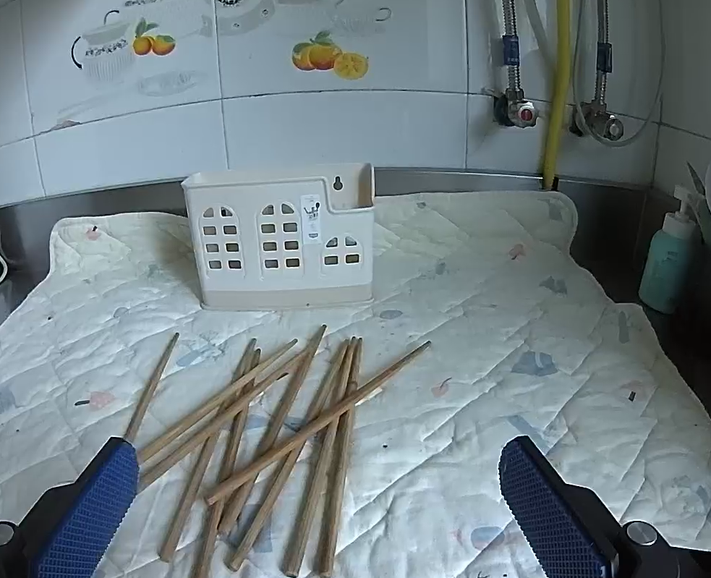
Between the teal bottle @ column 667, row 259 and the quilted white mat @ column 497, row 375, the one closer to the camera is the quilted white mat.
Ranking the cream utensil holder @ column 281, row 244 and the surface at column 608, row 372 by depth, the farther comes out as the cream utensil holder @ column 281, row 244.
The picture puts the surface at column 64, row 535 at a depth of 0.06 meters.
